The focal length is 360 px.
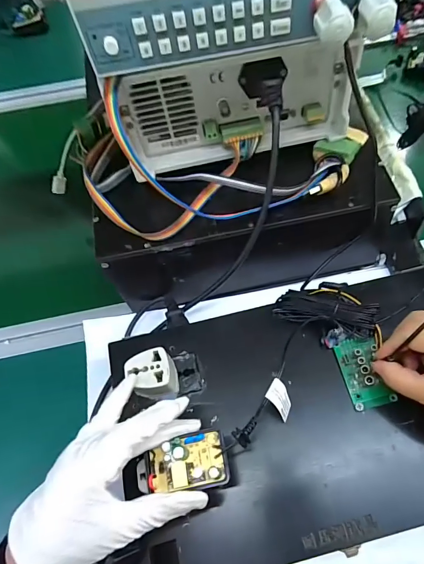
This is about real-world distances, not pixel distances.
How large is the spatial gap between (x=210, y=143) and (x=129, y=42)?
0.407ft

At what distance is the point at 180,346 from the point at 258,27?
25.5 cm

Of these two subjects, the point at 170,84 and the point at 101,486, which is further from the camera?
the point at 170,84

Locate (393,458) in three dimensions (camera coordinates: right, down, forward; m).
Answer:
(0.155, 0.153, 0.269)

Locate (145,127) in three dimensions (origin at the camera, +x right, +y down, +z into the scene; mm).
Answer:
(-55, -130, 374)

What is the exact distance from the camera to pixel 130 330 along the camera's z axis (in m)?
0.426

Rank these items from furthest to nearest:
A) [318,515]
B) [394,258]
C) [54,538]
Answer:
1. [394,258]
2. [318,515]
3. [54,538]

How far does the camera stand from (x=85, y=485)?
218mm

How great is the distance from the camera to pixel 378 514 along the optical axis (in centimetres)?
24.7

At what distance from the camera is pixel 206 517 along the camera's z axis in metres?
0.272

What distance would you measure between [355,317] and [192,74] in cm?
24.5

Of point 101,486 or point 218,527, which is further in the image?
point 218,527

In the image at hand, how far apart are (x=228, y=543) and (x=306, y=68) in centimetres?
40.9

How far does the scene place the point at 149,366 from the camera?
31.5 centimetres

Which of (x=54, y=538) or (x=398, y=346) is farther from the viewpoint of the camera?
(x=398, y=346)

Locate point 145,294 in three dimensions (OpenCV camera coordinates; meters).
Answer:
(-0.072, 0.023, 0.431)

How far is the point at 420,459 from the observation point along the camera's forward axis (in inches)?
10.40

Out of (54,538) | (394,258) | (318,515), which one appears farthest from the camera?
(394,258)

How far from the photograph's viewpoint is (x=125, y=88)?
34.5 centimetres

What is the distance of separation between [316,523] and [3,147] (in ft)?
3.811

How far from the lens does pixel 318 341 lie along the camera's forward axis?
1.098 feet

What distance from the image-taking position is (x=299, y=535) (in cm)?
25.0

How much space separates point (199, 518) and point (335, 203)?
31.7 cm
